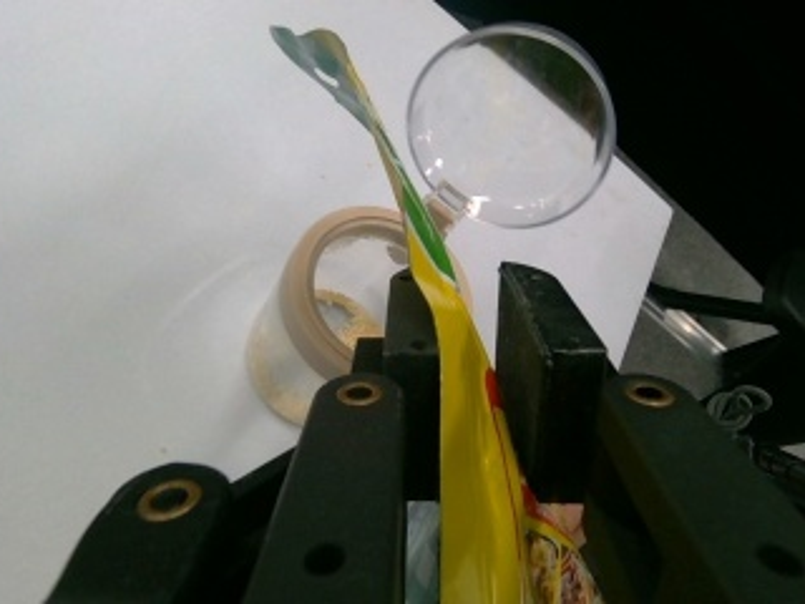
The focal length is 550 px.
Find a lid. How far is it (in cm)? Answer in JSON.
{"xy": [511, 122], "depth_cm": 20.9}
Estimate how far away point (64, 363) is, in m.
0.25
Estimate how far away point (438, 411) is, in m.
0.08
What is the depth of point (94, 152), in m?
0.29
